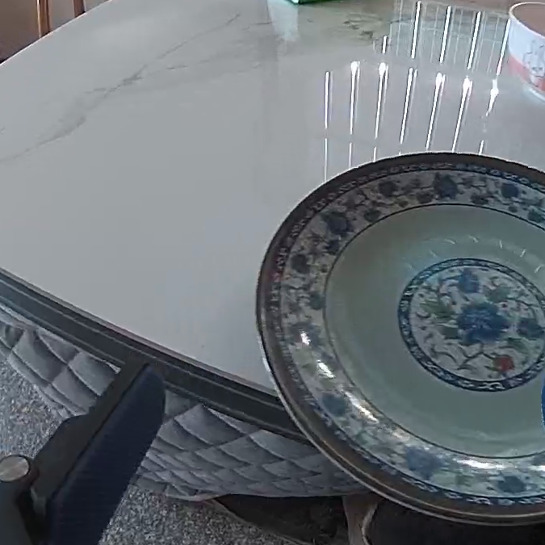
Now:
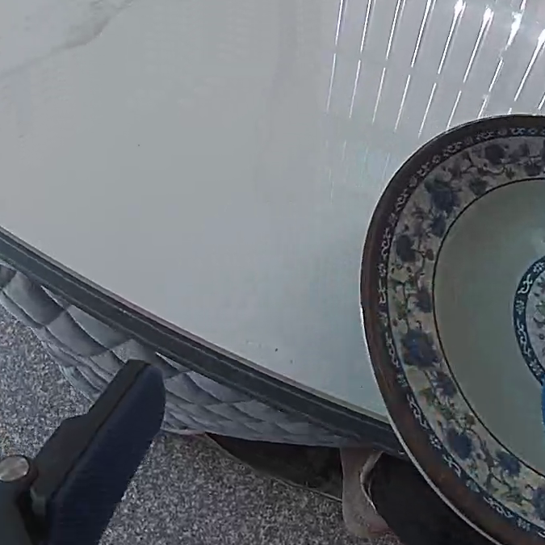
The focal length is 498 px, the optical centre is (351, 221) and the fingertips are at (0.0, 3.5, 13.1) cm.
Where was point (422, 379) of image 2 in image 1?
[306, 357]
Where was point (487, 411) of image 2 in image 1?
[366, 384]
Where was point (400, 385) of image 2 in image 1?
[283, 358]
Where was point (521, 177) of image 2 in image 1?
[414, 205]
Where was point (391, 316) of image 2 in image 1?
[282, 310]
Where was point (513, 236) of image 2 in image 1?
[403, 252]
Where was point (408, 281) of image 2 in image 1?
[302, 287]
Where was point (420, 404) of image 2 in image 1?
[300, 373]
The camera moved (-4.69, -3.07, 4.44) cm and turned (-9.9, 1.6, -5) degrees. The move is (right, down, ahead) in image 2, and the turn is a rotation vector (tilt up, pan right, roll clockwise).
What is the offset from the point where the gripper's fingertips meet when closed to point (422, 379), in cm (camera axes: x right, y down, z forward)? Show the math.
Same point in image 1: (306, 357)
Lens distortion: small
Corrected for the turn = (306, 357) rotated by (9.9, -1.6, 5) degrees = (286, 263)
Parallax in x = 286 - 422 = -136 px
Pixels from centre = 286 - 351 = -65 px
Depth = (focal length * move right - pixels from centre * move ahead) / parallax = (498 * (-4.69) - (-65) * 4.44) / (-136) = (-2335.62 - (-288.6)) / (-136) = -2047.02 / (-136) = 15.1 cm
Right of the camera ≈ 2.3 cm
Down from the camera ≈ 5.0 cm
From the fingertips = (right, down, depth) - fingertips = (2.3, 5.0, 15.1) - (0.0, 3.5, 13.1) = (2.3, 1.5, 2.0) cm
Would the fingertips close on that exact spot? no
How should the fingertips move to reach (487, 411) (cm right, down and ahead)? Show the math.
Same point in image 1: (366, 384)
Lens distortion: too large to triangulate
Estimated depth ≈ 14.8 cm
Right of the camera ≈ 4.4 cm
Down from the camera ≈ 6.1 cm
From the fingertips = (right, down, depth) - fingertips = (4.4, 6.1, 14.8) - (0.0, 3.5, 13.1) = (4.4, 2.6, 1.7) cm
Would the fingertips close on that exact spot? no
